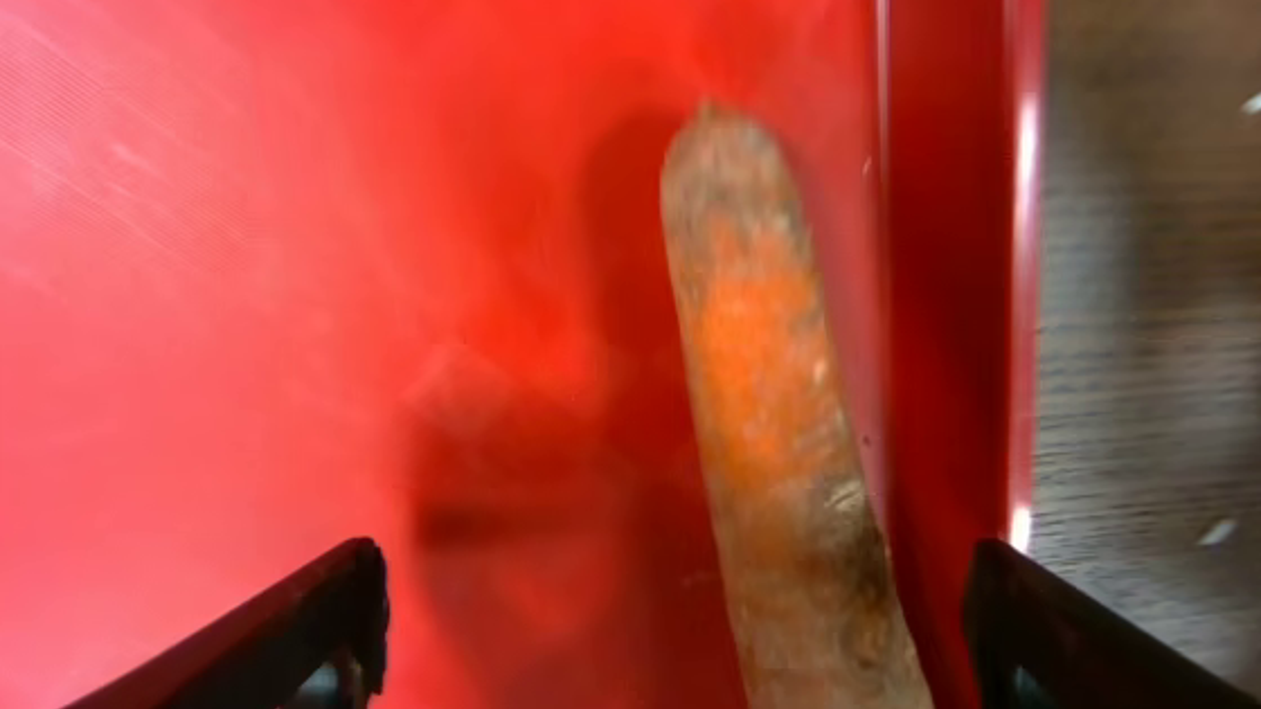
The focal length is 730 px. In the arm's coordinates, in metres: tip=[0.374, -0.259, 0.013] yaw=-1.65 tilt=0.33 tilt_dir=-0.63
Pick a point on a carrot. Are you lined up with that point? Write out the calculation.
Carrot: pixel (782, 473)
Spot straight below the gripper: (654, 518)
Offset right in the image ≈ 0.014 m
Offset up in the image ≈ 0.014 m
Image right, in the arm's axes = (cos(yaw), sin(yaw)) = (cos(-1.65), sin(-1.65)) = (-0.079, -0.997)
Image up, in the arm's axes = (-sin(yaw), cos(yaw)) = (0.997, -0.079)
Move = offset right * image right + offset up * image up = 0.014 * (-0.079, -0.997) + 0.014 * (0.997, -0.079) = (0.013, -0.015) m
New position = tip + move = (0.374, -0.259) + (0.013, -0.015) = (0.387, -0.274) m
Length of the move = sqrt(0.013^2 + (-0.015)^2) = 0.01985 m
Lined up (within 0.02 m)? 0.01985 < 0.02, so yes
